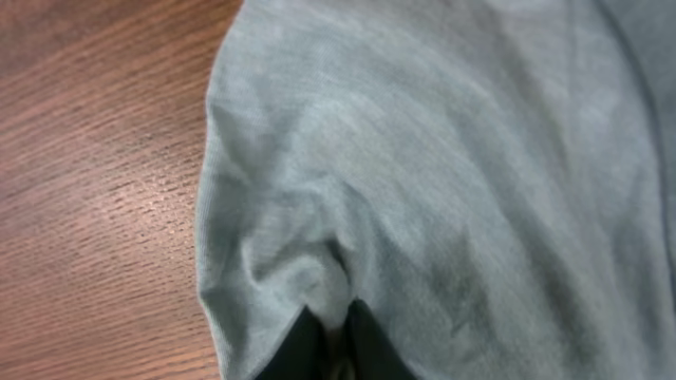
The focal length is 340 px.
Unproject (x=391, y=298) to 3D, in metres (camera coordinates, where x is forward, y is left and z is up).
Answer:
(0.104, -0.017, -0.033)

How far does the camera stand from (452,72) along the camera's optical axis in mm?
92

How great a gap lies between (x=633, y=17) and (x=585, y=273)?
0.066 metres

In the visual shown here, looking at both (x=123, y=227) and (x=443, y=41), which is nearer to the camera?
(x=443, y=41)

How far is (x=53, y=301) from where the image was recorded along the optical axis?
12.8 centimetres

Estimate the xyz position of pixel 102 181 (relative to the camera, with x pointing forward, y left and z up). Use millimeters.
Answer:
(116, 79, 3)

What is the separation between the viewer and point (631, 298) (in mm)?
92

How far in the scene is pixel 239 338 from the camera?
115mm

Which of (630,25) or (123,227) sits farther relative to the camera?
(123,227)

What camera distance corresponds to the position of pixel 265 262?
0.361ft

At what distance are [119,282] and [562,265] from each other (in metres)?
0.143

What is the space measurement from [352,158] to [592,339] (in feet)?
0.276

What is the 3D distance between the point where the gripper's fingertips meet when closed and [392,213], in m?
0.033

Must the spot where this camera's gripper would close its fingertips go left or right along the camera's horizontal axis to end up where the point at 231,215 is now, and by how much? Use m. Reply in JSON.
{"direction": "left", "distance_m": 0.033}

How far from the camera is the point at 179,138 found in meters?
0.109

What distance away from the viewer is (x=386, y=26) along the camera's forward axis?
9.3 cm

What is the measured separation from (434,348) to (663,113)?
88 millimetres

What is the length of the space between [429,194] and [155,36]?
9.7 centimetres

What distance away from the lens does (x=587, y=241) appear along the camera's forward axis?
0.092 meters

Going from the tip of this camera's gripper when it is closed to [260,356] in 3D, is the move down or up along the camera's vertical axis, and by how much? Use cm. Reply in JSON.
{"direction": "down", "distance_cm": 2.1}

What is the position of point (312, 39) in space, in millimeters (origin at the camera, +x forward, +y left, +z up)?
(98, 6, 43)

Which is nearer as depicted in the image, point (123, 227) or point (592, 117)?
point (592, 117)

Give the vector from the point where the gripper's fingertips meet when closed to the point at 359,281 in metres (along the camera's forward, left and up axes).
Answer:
(0.010, -0.008, 0.007)

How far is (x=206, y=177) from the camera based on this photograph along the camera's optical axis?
0.108 metres

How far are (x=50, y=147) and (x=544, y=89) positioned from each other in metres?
0.157
